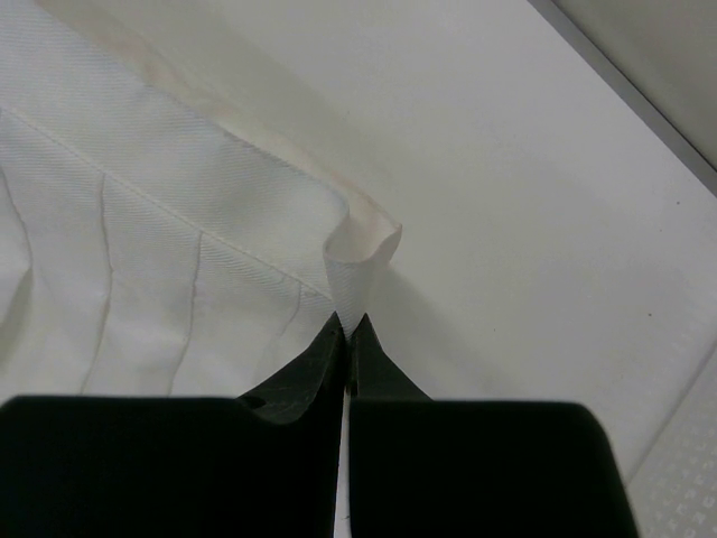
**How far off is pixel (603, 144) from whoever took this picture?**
About 32.6 centimetres.

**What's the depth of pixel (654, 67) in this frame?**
About 32.1 centimetres.

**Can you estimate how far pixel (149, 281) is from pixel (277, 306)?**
About 7.3 centimetres.

